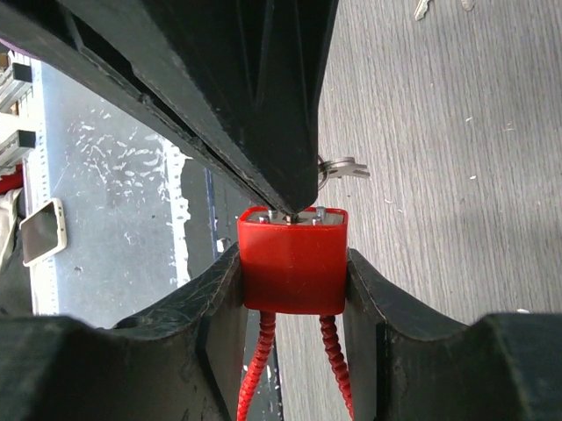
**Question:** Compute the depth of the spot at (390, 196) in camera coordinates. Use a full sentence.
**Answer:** Seen from the camera, the spot at (390, 196) lies at a depth of 0.252m.

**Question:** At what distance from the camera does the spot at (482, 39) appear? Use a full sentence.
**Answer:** The distance between the lens and the spot at (482, 39) is 0.212m.

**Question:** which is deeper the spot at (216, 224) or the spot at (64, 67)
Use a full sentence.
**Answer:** When the spot at (216, 224) and the spot at (64, 67) are compared by camera distance, the farther is the spot at (216, 224).

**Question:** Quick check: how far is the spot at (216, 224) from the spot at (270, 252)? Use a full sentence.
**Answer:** From the spot at (216, 224) to the spot at (270, 252) it is 0.260m.

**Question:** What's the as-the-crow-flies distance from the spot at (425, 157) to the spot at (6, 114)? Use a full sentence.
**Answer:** The distance separating the spot at (425, 157) and the spot at (6, 114) is roughly 0.830m.

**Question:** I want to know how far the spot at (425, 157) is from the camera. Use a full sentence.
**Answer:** Relative to the camera, the spot at (425, 157) sits at a depth of 0.235m.

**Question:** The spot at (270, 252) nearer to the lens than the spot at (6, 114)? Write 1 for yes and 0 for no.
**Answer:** 1

